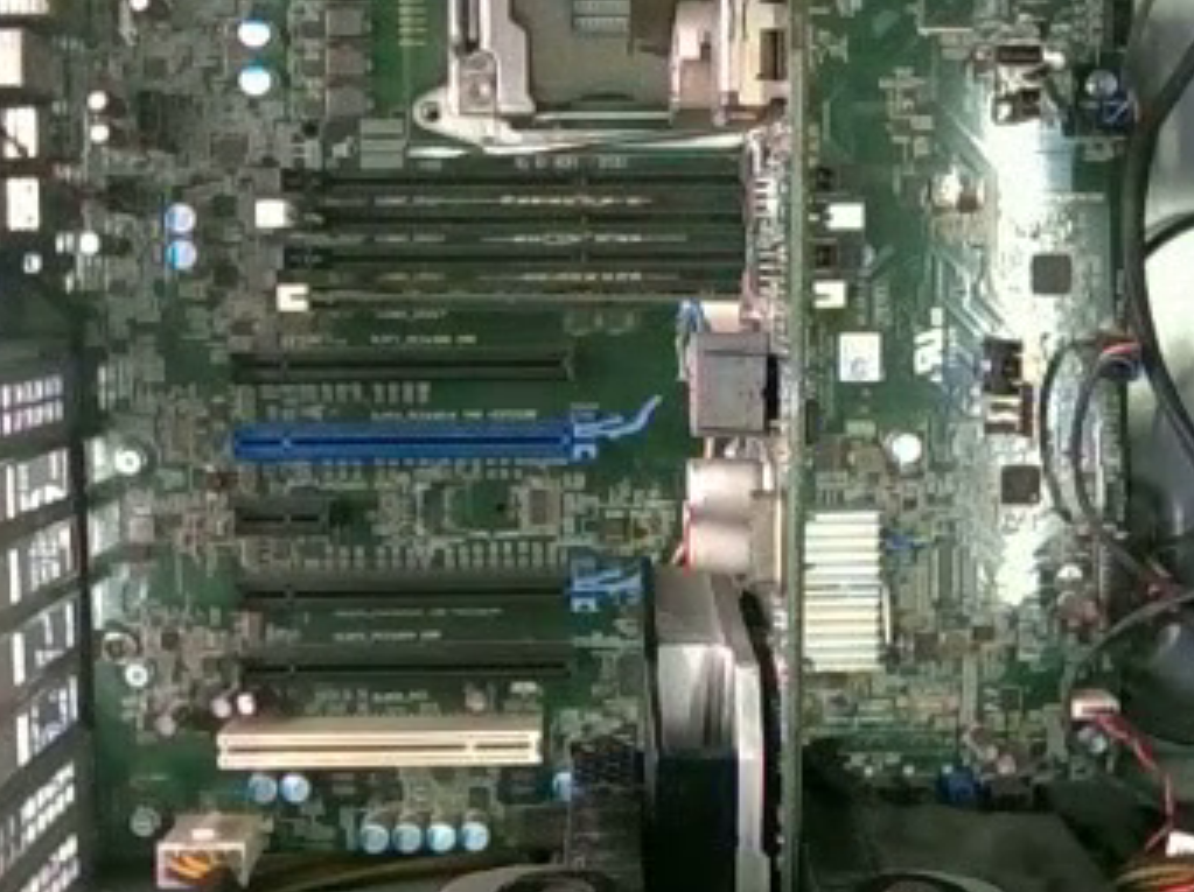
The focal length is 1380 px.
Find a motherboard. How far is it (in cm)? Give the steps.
Position in the image: (488, 316)
Edge pixels: (43, 273), (1107, 259)
Size in pixels = sqrt((1107 - 43)**2 + (273 - 259)**2) = 1064 px
Real size ~ 28.7 cm
Distance from the camera = focal length * real size / size in pixels = 1380 * 28.7 / 1064 = 37.2 cm
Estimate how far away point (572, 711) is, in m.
0.378
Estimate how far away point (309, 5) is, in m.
0.364
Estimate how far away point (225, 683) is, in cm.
37.6
